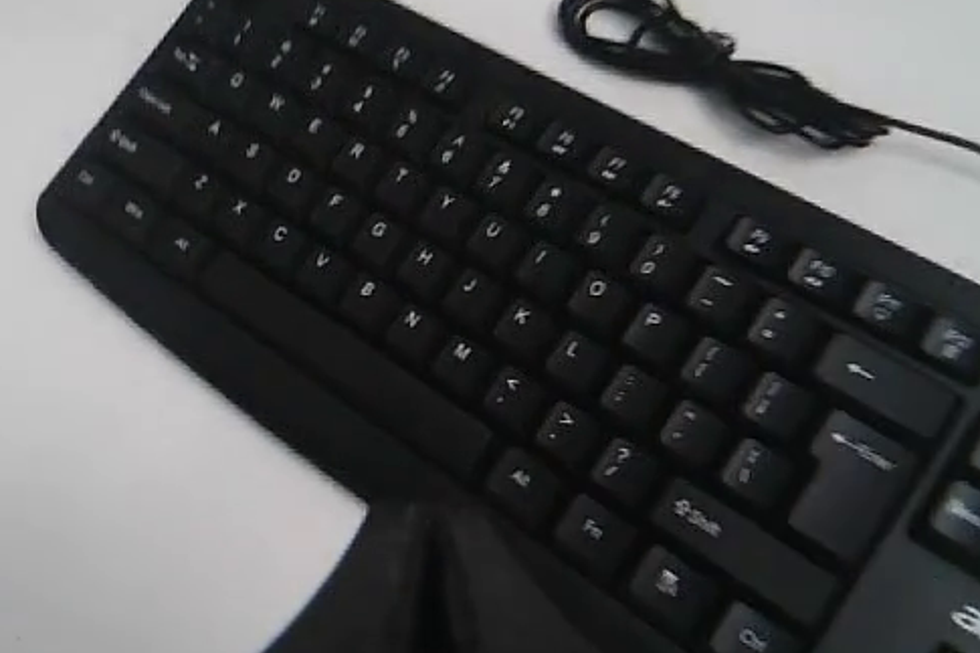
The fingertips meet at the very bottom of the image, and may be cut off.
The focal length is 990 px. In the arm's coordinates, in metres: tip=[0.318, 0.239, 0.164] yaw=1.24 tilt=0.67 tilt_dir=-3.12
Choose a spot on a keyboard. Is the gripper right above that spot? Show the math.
Keyboard: pixel (764, 437)
Going straight down, the gripper lands at: (561, 620)
Offset right in the picture ≈ 0.056 m
Offset up in the picture ≈ 0.049 m
Picture right, in the arm's axes = (cos(yaw), sin(yaw)) = (cos(1.24), sin(1.24)) = (0.325, 0.946)
Picture up, in the arm's axes = (-sin(yaw), cos(yaw)) = (-0.946, 0.325)
Move = offset right * picture right + offset up * picture up = 0.056 * (0.325, 0.946) + 0.049 * (-0.946, 0.325) = (-0.028, 0.069) m
New position = tip + move = (0.318, 0.239) + (-0.028, 0.069) = (0.290, 0.308) m
Distance to move = sqrt((-0.028)^2 + 0.069^2) = 0.074 m
Lined up (within 0.02 m)? 0.074 >= 0.02, so no
